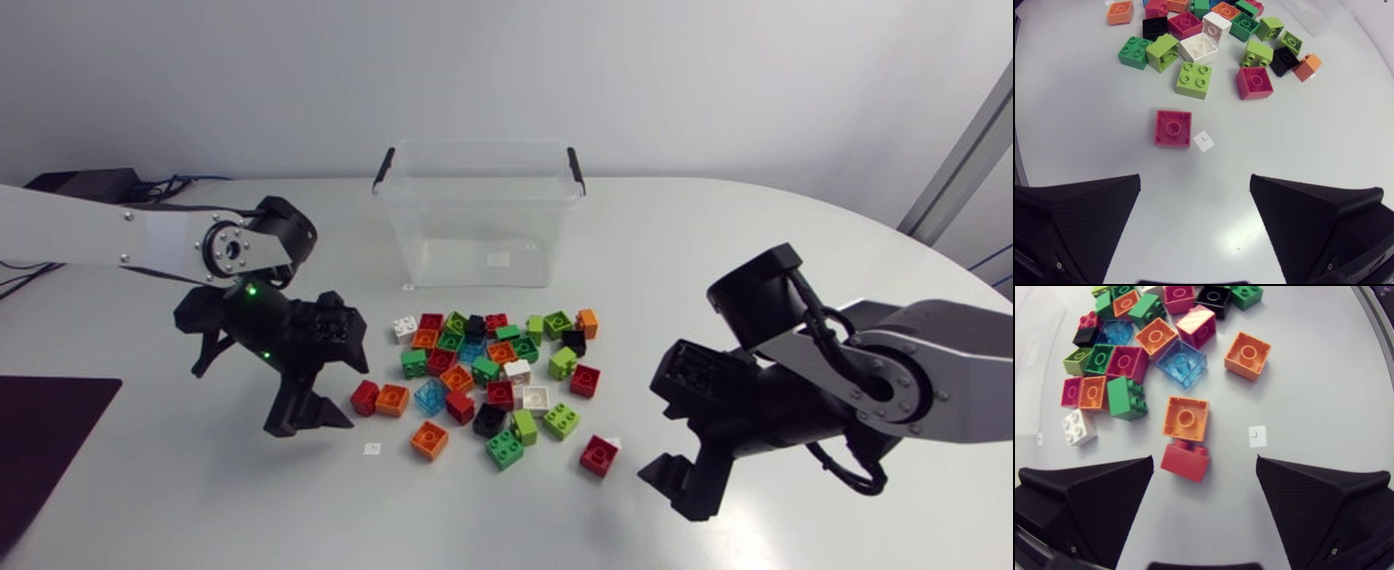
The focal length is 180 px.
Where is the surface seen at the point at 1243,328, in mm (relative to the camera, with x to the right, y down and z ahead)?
(40, -101, 160)

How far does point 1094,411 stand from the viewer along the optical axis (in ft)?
0.519

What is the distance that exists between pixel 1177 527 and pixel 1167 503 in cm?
2.7

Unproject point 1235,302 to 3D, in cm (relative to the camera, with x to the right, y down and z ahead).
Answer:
(3.4, -13.5, 15.8)

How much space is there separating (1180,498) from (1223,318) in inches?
7.09

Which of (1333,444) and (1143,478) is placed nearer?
(1143,478)

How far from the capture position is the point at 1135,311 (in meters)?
0.138

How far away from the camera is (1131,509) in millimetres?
85

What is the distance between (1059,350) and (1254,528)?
336mm

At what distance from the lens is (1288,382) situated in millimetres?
152

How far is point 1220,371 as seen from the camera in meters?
0.158

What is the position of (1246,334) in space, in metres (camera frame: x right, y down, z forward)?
(0.036, -0.079, 0.135)

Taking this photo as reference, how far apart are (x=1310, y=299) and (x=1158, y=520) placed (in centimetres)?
31.3

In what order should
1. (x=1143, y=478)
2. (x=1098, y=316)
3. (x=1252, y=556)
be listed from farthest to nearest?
1. (x=1098, y=316)
2. (x=1252, y=556)
3. (x=1143, y=478)

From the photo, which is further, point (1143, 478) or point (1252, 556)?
point (1252, 556)

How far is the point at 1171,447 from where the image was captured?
125mm

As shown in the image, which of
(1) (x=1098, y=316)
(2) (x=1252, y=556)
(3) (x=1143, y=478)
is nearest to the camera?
(3) (x=1143, y=478)

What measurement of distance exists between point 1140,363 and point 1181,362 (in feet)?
0.127

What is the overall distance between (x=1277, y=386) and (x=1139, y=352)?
13.1 centimetres

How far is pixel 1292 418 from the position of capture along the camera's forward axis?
14.9 centimetres

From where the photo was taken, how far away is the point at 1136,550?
15.3 cm

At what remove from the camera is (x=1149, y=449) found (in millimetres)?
159

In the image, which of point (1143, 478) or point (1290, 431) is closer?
point (1143, 478)
